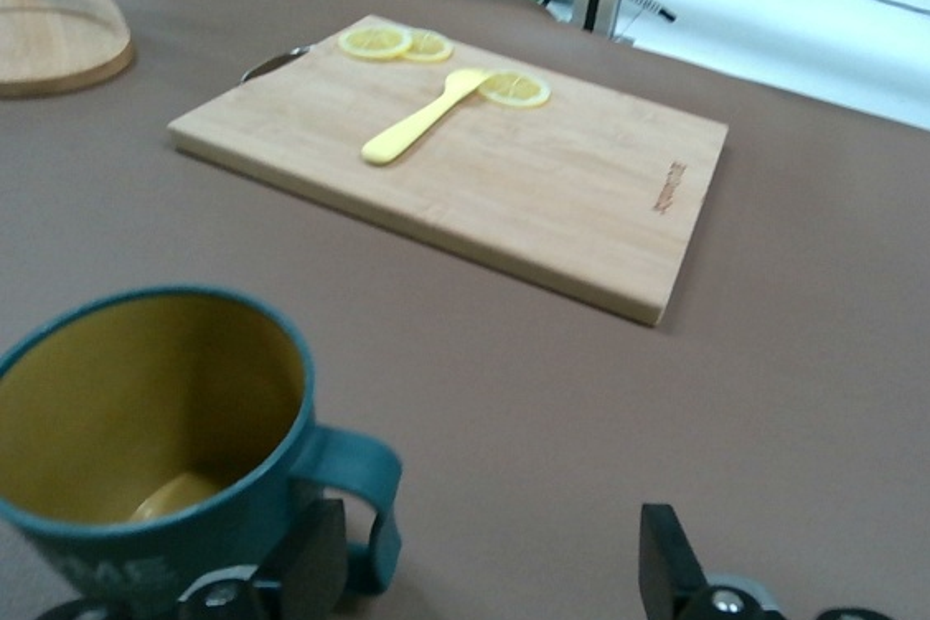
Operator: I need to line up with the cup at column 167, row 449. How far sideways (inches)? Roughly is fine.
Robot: From here, 5 in to the left.
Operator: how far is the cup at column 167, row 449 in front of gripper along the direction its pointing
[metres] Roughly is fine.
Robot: About 0.07 m, forward only.
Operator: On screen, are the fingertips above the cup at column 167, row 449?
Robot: No.
